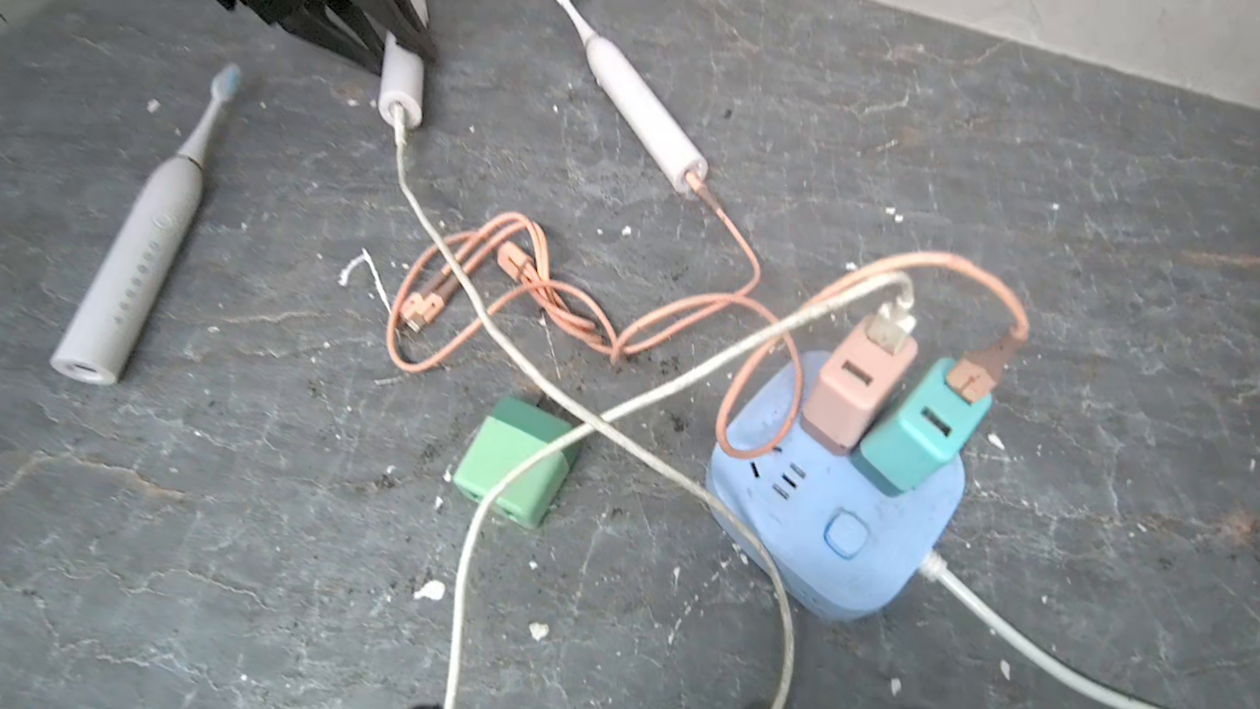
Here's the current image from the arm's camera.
Suppose the teal USB plug seen at (921,433) gets packed so it sits right over the green adapter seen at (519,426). In the photo, does the teal USB plug seen at (921,433) move right or left? Left.
Which side of the frame, right or left, would you cut away to lose the teal USB plug seen at (921,433) while keeping the green adapter? Right.
